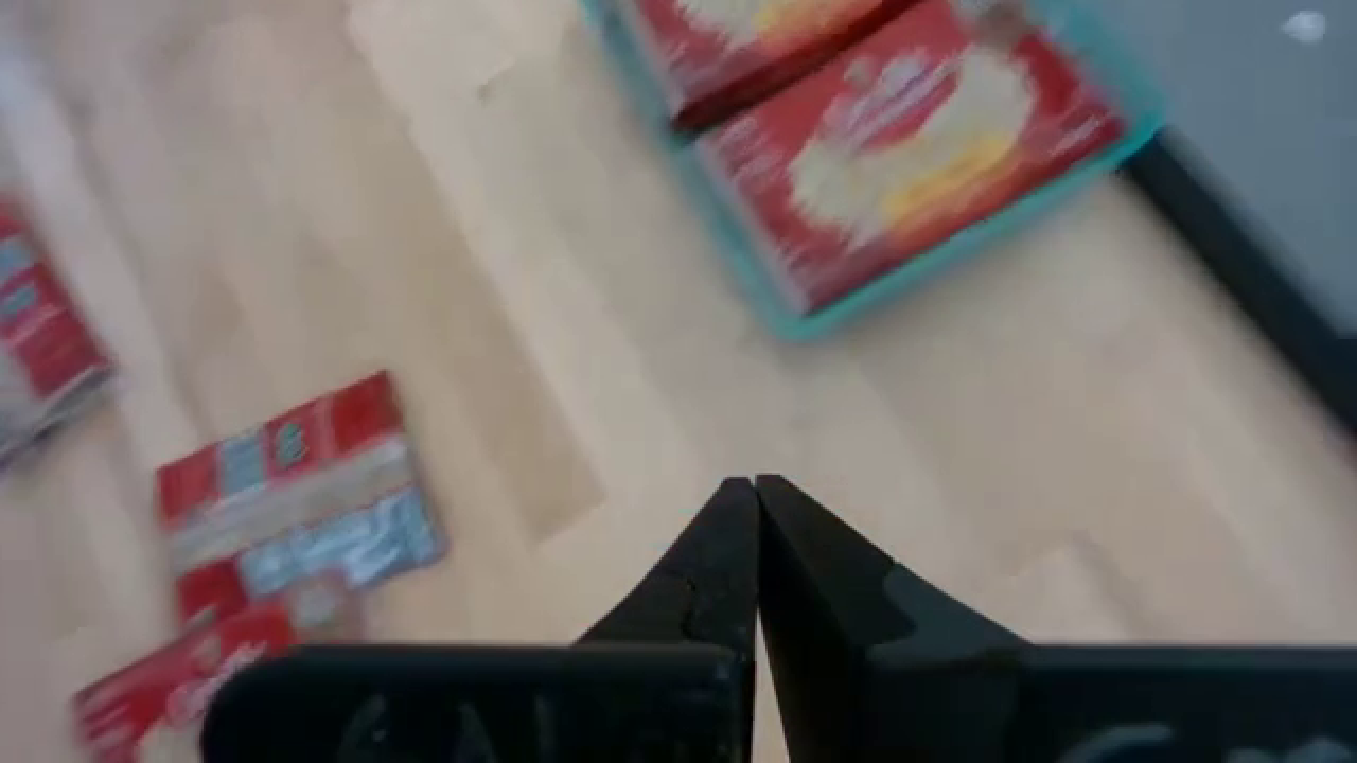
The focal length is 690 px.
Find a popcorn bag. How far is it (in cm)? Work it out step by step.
Position in the image: (955, 113)
Edges: (749, 237), (1054, 49)
Size in pixels = sqrt((1054 - 749)^2 + (237 - 49)^2) = 358 px
Real size: about 15.5 cm
Depth = focal length * real size / size in pixels = 690 * 15.5 / 358 = 29.9 cm
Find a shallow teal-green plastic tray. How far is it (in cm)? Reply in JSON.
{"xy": [1109, 60], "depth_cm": 28.7}
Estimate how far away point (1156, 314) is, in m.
0.32
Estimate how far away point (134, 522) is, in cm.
38.9
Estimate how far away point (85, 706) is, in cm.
35.4
